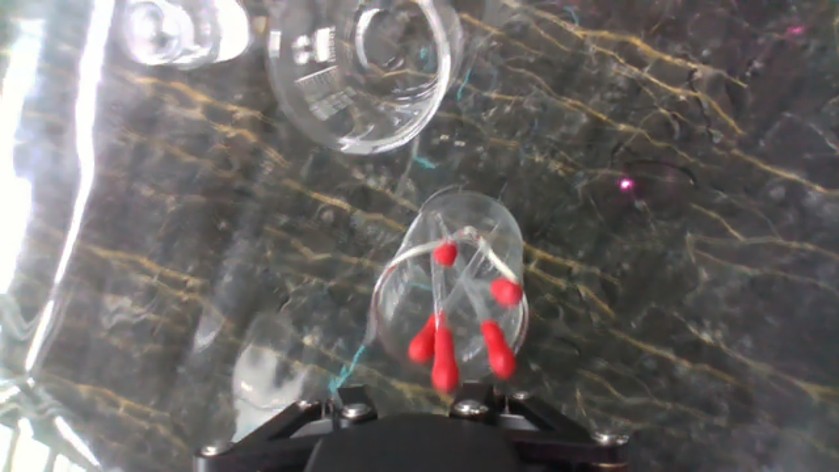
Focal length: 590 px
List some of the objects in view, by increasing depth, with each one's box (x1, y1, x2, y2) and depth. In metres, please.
1. clear plastic container: [121, 0, 250, 69]; 0.318 m
2. clear plastic container: [368, 190, 528, 380]; 0.335 m
3. clear plastic container: [269, 0, 463, 155]; 0.379 m

